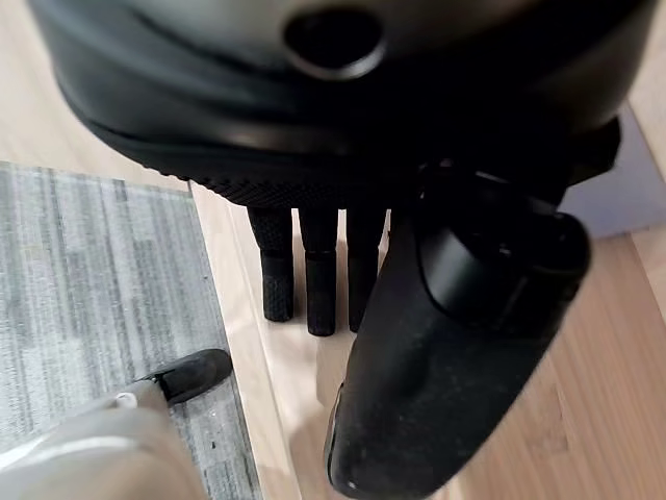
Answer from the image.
Q: Please determine whether pixel x=501, y=467 is closer to the camera than pixel x=17, y=292. Write 1 for yes and 0 for no.
A: 1
Q: Please determine whether pixel x=8, y=373 is closer to the camera than pixel x=615, y=303. Write 1 for yes and 0 for no.
A: 0
Q: Please determine whether pixel x=612, y=308 is closer to the camera than pixel x=11, y=92. Write 1 for yes and 0 for no.
A: 1
Q: depth from camera for pixel x=53, y=320
Use a full sentence.
A: Pixel x=53, y=320 has a depth from the camera of 0.530 meters.
Q: Distance from pixel x=17, y=292 to pixel x=11, y=92? Use a full sentence.
A: The vector from pixel x=11, y=92 to pixel x=17, y=292 has a length of 0.327 meters.
Q: How distant is pixel x=8, y=373 from pixel x=612, y=308? Use a full sentence.
A: The estimated distance from pixel x=8, y=373 to pixel x=612, y=308 is 0.800 meters.
